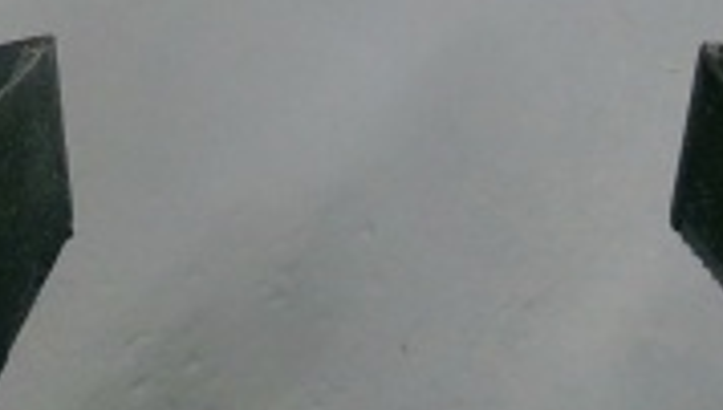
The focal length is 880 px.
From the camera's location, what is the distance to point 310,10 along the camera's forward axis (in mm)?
170

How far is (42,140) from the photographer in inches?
3.87

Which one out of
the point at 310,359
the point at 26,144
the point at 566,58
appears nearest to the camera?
the point at 26,144

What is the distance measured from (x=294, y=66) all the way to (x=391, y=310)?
0.049 m

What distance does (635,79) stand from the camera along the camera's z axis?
0.170m

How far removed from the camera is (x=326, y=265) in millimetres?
152

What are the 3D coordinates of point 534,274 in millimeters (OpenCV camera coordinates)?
(29, 11, 154)

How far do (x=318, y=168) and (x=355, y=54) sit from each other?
0.025 metres

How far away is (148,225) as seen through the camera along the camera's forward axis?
0.152 metres

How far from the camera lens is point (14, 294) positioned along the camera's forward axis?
3.59 inches

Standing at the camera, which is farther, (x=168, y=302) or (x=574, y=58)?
(x=574, y=58)

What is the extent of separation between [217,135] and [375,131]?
2.9 cm

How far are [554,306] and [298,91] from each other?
2.34 inches

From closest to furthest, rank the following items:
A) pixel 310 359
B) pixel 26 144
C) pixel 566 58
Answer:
pixel 26 144, pixel 310 359, pixel 566 58

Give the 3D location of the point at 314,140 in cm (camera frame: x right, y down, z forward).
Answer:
(-0.9, -1.2, 16.0)

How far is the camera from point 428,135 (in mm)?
162

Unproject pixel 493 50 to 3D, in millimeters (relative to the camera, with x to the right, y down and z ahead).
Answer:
(25, -30, 170)

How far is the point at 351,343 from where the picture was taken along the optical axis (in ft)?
0.484

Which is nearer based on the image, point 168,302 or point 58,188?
point 58,188

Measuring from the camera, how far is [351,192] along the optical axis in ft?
0.516

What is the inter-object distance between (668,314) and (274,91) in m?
0.079

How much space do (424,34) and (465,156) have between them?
0.027 m

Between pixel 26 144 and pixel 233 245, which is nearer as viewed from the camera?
pixel 26 144
